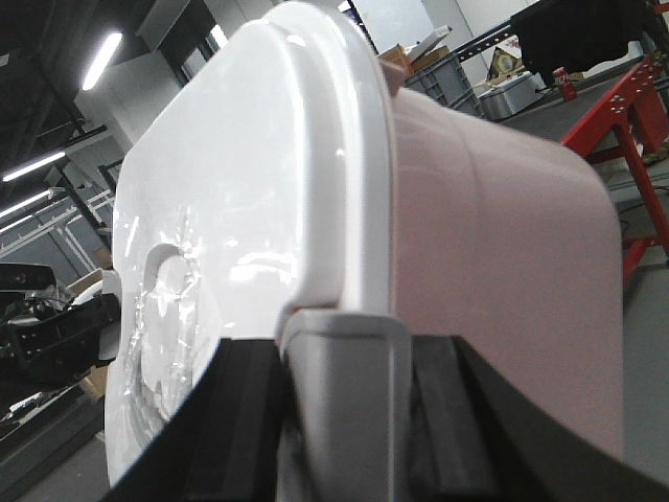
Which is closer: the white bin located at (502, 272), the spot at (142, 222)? The white bin located at (502, 272)
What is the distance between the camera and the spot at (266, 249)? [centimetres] Around 14.3 centimetres
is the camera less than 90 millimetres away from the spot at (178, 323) No
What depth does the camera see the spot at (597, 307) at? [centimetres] Around 20.5 centimetres
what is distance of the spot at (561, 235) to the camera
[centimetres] Around 18.8 centimetres
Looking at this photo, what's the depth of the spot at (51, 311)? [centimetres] Around 38.8 centimetres
